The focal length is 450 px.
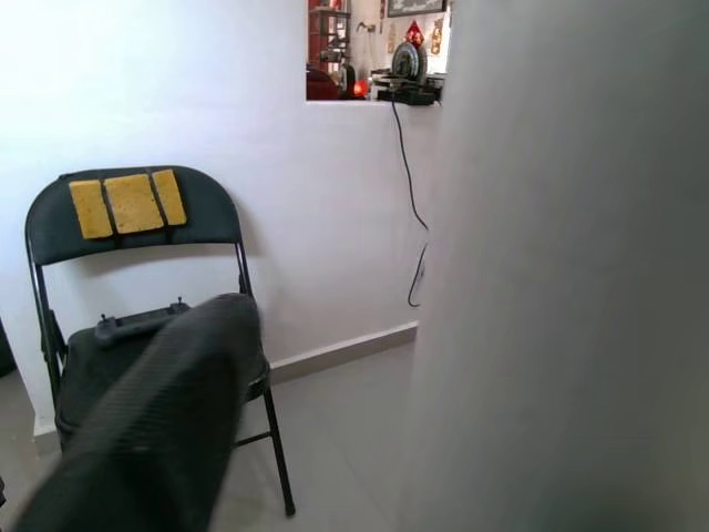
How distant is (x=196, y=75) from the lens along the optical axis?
3.063ft

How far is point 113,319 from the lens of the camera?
0.940 m

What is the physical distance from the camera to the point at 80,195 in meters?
0.869

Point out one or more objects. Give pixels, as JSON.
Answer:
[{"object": "white wall", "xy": [199, 100]}]

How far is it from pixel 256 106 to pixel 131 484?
3.399ft

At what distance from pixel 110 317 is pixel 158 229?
24.8 cm

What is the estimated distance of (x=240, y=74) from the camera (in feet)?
3.186

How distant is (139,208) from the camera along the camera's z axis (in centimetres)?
91.3

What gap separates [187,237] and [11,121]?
37.4 centimetres

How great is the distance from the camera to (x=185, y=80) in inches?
36.54

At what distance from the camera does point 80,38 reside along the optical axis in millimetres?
836

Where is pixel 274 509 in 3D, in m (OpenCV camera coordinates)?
(-0.184, 0.548, 0.981)

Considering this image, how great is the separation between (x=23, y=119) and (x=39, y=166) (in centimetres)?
8.9

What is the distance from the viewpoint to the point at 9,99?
824 millimetres

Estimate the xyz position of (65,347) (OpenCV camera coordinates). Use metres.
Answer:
(-0.594, 0.179, 0.907)
